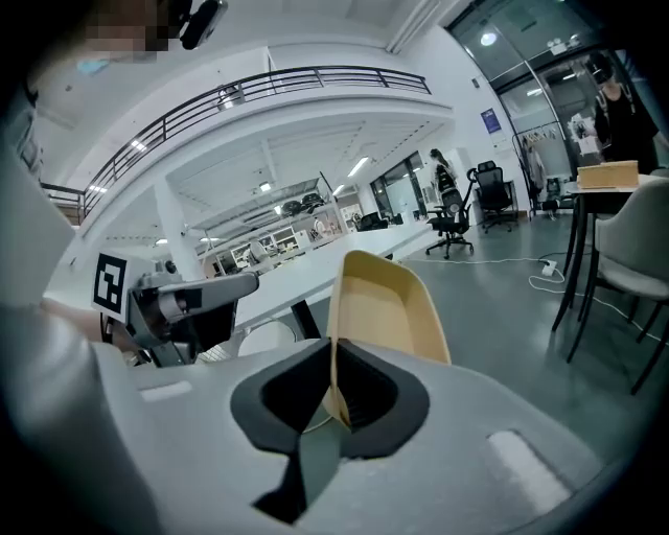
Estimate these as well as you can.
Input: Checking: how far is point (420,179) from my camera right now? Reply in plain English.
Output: In this image, the depth of point (420,179) is roughly 11.4 ft.
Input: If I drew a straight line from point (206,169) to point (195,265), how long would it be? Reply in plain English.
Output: The 3D distance between point (206,169) and point (195,265) comes to 5.5 ft.
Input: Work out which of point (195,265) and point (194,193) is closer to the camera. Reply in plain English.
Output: Between point (195,265) and point (194,193), the one that comes first in depth is point (195,265).
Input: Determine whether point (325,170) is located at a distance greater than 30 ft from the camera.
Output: No
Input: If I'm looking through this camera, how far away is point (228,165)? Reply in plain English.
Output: The z-distance from the camera to point (228,165) is 7.3 ft.
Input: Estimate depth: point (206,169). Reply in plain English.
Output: Measured from the camera, point (206,169) is 6.6 ft away.
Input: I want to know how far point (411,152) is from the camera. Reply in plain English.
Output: The image puts point (411,152) at a depth of 12.6 ft.
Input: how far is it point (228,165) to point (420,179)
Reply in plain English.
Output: The vector from point (228,165) to point (420,179) has a length of 13.9 ft.
